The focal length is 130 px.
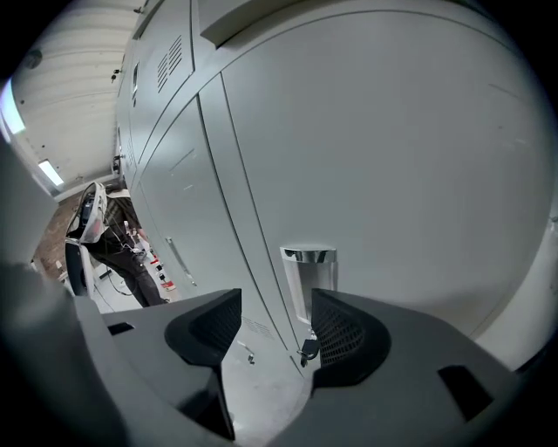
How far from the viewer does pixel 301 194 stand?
0.077 m

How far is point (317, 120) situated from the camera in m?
0.056

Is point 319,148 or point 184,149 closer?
point 319,148

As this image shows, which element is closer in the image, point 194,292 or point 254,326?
point 254,326

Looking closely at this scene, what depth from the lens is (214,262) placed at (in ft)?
0.538

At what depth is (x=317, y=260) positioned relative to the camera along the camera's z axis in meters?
0.090

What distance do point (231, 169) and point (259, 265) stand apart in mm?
89

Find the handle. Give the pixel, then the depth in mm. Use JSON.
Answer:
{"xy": [308, 276], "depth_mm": 102}

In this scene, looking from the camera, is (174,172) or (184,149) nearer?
(184,149)

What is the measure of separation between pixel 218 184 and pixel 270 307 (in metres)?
0.154

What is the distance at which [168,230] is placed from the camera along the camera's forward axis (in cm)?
20.5

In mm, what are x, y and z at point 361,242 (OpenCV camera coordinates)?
(51, 11, 72)

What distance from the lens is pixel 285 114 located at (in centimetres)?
6.1

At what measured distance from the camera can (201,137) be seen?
9.1cm

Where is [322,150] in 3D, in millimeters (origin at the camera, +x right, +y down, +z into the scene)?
(23, -39, 62)

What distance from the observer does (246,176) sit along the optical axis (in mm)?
90

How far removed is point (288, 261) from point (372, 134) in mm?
101

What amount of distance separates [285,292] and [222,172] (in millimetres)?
126
